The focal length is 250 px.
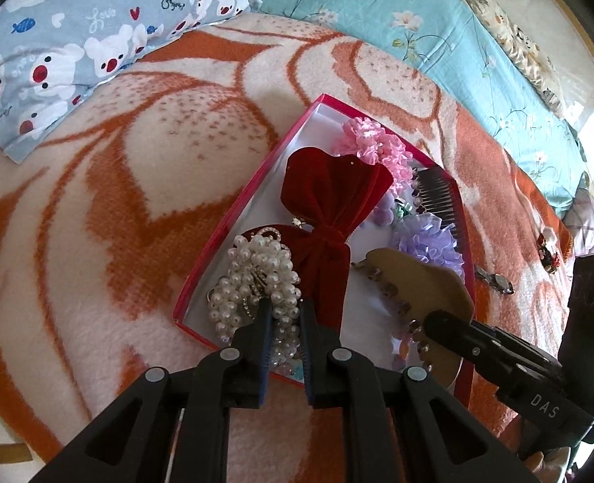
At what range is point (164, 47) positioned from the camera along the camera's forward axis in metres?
0.262

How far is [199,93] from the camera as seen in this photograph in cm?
22.6

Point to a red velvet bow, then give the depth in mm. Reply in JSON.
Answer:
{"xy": [328, 209], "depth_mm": 156}

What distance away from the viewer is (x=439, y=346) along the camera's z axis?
0.424 feet

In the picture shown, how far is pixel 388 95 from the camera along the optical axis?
38.0cm

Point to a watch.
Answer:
[497,279]

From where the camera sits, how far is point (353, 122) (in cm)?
23.0

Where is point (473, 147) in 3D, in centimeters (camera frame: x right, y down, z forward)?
(41.0, -21.5, 43.1)

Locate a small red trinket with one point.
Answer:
[548,248]

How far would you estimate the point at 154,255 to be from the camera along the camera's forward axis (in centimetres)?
12.9

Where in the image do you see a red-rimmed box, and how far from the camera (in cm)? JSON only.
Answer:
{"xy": [257, 177], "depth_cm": 15.5}

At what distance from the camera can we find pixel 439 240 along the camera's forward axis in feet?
0.567

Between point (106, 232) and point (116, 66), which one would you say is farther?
point (116, 66)

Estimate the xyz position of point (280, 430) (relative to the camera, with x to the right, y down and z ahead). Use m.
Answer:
(-0.007, 0.102, 0.105)

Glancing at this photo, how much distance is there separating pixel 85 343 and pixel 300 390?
0.412 feet

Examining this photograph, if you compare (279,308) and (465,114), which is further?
(465,114)

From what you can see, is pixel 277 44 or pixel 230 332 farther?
pixel 277 44

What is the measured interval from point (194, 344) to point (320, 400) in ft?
0.262

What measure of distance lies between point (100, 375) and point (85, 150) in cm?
18.3

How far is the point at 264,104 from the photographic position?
0.255 metres

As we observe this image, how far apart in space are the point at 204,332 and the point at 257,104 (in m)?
0.246

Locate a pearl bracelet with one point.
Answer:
[257,276]
